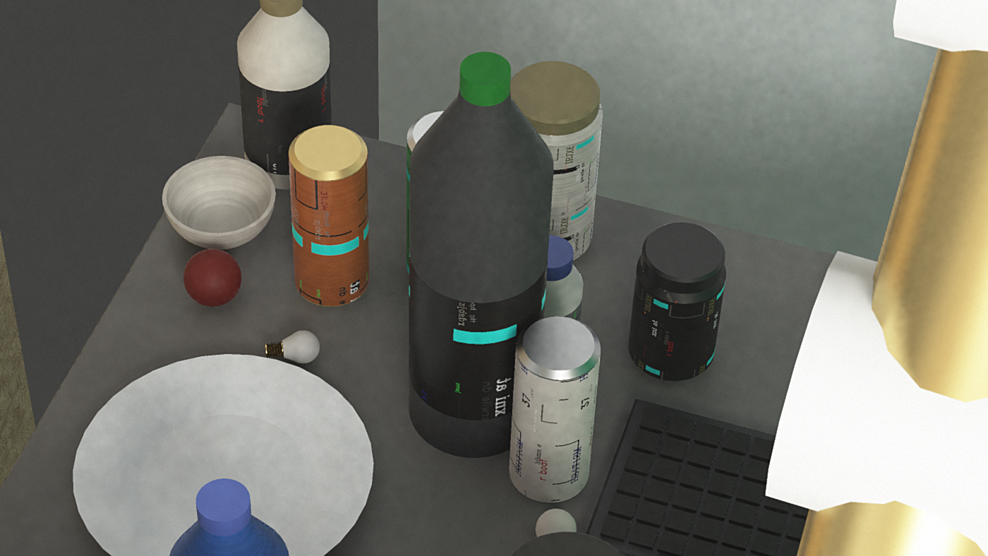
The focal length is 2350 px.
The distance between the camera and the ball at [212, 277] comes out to 1.6m.
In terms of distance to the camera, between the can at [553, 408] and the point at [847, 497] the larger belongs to the can at [553, 408].
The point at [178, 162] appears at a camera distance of 2.9m.
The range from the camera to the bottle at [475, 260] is 1.4m.
